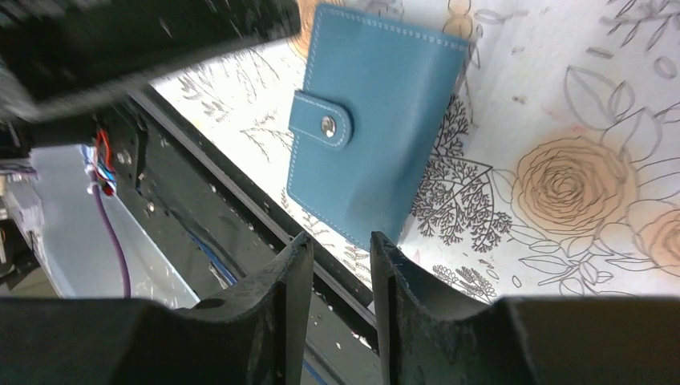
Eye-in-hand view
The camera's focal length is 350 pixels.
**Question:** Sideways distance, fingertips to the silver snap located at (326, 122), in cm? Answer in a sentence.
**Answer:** It comes to 0.7 cm left.

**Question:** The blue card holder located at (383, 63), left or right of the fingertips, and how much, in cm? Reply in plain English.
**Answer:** 1.8 cm right to line up with the blue card holder located at (383, 63).

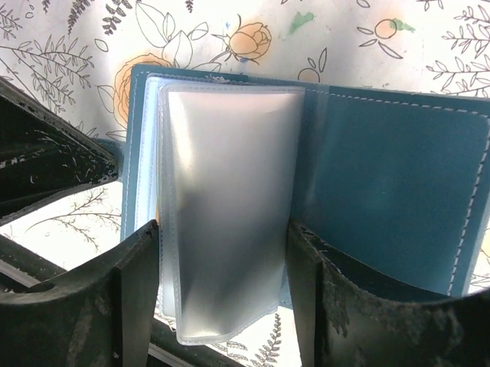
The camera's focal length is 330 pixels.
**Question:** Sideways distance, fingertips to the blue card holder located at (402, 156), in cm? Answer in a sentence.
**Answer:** It comes to 5.4 cm right.

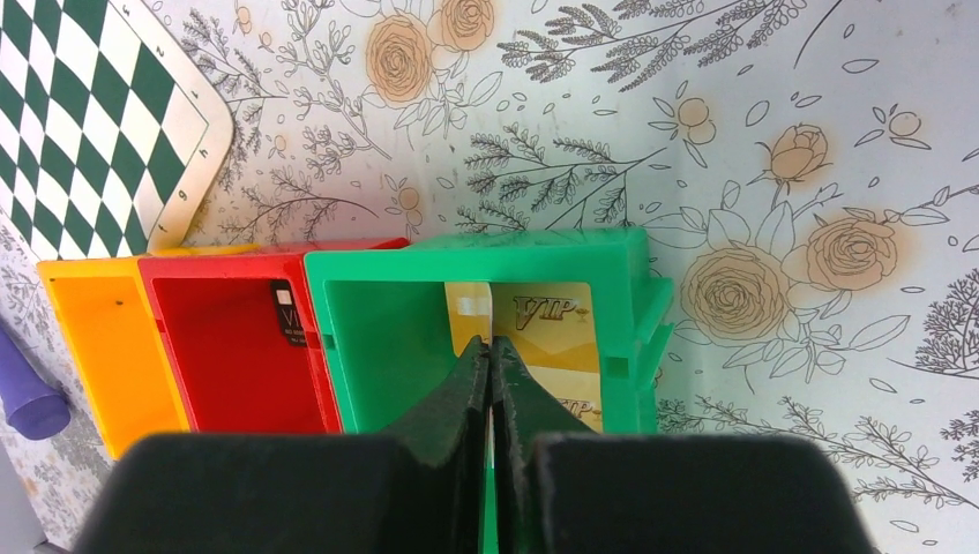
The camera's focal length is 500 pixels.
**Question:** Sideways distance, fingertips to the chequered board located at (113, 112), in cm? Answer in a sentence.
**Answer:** It comes to 27.2 cm left.

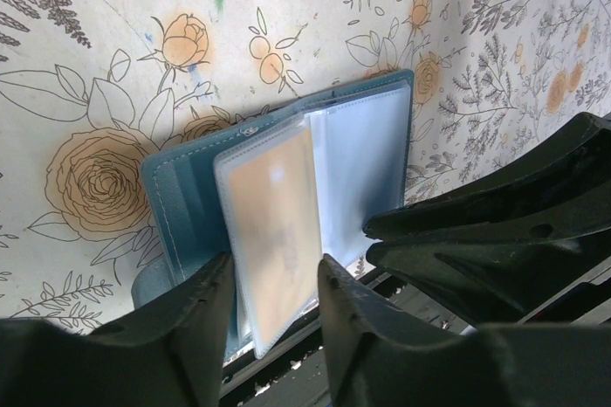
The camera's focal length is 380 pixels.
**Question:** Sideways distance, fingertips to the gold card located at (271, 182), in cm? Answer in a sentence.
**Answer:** It comes to 0.1 cm left.

